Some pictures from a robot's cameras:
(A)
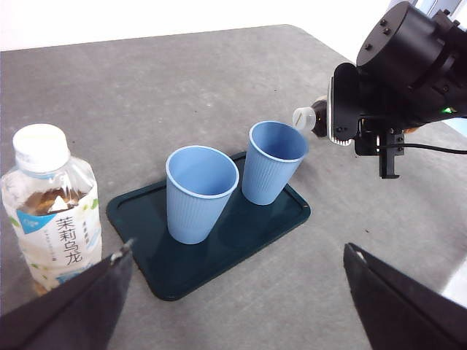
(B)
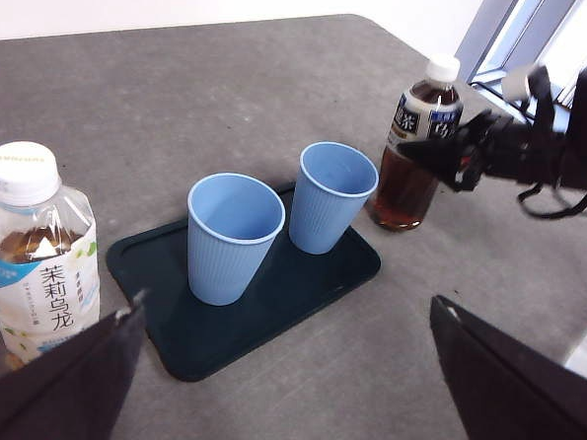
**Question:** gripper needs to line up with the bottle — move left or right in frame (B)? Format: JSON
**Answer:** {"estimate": "left"}

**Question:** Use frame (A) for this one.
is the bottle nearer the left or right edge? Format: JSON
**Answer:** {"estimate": "left"}

